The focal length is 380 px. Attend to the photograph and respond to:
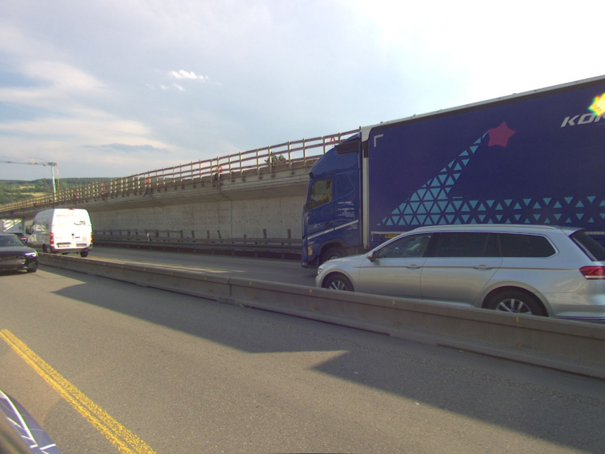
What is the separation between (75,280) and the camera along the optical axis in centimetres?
1183

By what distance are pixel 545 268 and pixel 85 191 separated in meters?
47.8

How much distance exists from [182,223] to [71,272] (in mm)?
16936

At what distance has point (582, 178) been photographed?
258 inches

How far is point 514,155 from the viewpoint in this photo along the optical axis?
7.33 m

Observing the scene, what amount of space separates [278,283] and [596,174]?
7299mm

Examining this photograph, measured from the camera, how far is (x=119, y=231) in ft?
119

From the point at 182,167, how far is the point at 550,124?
83.9ft

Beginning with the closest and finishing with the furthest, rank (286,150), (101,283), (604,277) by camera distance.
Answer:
(604,277), (101,283), (286,150)

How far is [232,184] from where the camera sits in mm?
24522

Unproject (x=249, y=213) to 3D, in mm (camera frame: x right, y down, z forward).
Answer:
(-3509, -881, 25086)

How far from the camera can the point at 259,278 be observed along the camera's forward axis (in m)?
11.2

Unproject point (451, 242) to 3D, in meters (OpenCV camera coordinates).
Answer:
(2.19, 0.23, 5.49)

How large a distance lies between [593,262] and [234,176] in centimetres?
2189

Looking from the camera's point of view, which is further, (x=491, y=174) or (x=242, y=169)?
(x=242, y=169)

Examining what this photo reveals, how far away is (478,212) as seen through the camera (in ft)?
25.6

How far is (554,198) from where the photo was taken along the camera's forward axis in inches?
270

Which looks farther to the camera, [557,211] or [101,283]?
[101,283]

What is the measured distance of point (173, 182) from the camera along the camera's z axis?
29311 mm

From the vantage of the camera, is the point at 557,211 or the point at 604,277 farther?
the point at 557,211

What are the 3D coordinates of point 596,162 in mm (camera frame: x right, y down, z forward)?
(5158, -1102, 6432)

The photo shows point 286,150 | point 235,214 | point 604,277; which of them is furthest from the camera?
point 235,214

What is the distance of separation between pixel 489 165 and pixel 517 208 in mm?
1021
